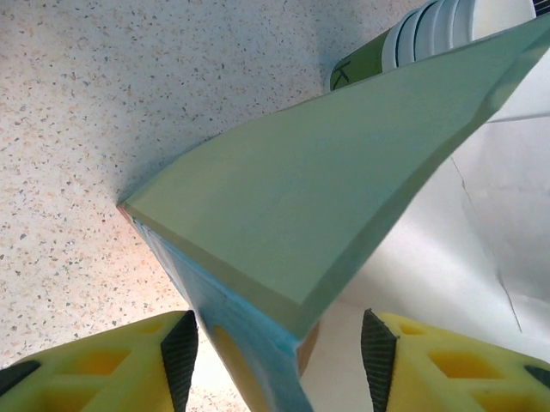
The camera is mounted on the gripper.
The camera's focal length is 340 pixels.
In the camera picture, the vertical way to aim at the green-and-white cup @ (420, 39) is up.
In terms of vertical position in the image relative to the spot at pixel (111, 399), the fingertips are further up.
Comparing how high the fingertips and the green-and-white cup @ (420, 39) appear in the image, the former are lower.
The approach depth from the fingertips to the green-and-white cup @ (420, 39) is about 22 centimeters.
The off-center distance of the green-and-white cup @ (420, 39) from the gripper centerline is 11 centimeters right.
